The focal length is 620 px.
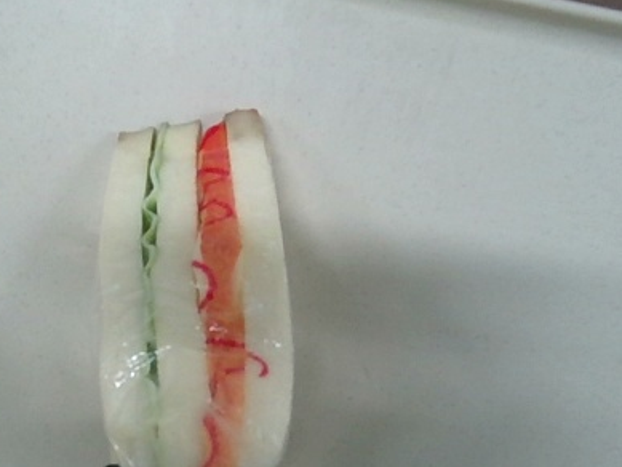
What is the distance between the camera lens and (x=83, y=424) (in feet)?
0.706

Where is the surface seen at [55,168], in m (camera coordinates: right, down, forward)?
(-0.085, -0.022, 0.201)

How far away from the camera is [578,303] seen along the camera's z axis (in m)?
0.224

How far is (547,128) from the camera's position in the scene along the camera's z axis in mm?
213

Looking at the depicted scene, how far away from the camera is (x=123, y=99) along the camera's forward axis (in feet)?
0.654

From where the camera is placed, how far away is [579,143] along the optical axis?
0.705 feet

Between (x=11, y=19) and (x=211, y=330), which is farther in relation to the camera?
(x=11, y=19)

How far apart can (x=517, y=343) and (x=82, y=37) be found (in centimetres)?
17.8

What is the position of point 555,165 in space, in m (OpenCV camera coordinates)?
(0.079, -0.021, 0.215)

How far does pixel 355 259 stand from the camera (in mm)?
215

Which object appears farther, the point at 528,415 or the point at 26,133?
the point at 528,415

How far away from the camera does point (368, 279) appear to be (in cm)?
21.6

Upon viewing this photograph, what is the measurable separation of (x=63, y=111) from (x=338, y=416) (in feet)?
0.466

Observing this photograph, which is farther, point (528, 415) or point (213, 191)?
point (528, 415)

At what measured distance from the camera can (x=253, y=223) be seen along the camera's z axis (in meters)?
0.155

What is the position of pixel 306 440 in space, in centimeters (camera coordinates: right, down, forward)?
(-0.2, 7.6, 22.4)

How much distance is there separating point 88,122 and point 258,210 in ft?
0.259

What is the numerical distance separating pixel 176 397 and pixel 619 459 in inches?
7.11

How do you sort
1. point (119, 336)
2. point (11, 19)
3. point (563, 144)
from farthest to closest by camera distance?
point (563, 144) → point (11, 19) → point (119, 336)

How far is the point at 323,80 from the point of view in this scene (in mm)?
205

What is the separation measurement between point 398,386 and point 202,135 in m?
0.112

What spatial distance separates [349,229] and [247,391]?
88 millimetres

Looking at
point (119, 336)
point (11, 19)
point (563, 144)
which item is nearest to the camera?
point (119, 336)
